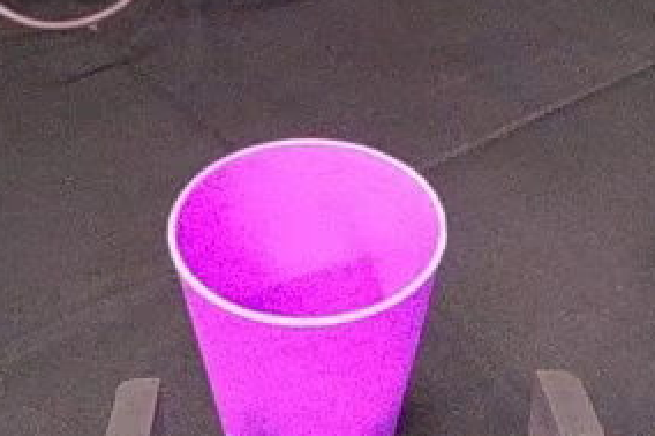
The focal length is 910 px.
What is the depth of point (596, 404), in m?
0.262
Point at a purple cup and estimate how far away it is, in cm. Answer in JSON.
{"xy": [305, 241], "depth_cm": 24.5}
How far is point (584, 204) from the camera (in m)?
0.337
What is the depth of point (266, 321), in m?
0.180
